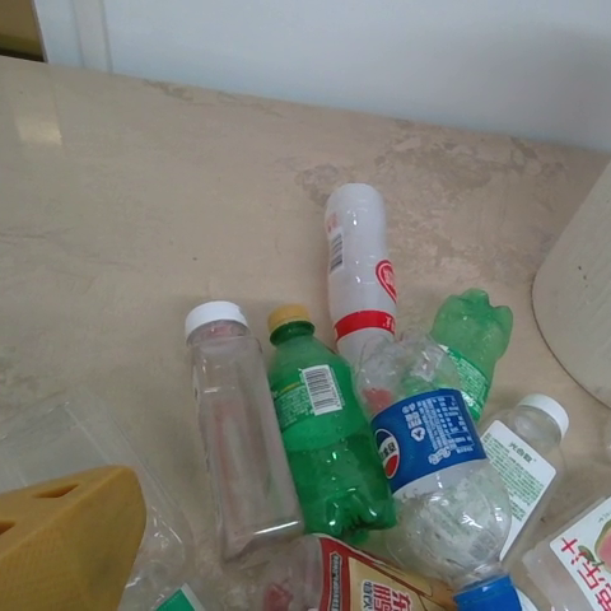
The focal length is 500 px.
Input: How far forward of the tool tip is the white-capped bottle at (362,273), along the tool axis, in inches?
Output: 11.2 in
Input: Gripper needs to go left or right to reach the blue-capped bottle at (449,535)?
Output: Right
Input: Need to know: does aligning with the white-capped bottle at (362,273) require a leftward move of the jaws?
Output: Yes
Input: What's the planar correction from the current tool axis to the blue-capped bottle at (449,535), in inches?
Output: 1.3 in right, then 5.4 in down
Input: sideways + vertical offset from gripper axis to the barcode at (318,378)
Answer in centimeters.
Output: 4.0 cm left, then 10.3 cm down
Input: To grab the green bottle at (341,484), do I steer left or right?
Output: Left
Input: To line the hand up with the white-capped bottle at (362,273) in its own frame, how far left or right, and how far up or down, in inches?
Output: 0.7 in left, then 3.0 in down
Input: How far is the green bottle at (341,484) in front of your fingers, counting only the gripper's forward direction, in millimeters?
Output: 133 mm
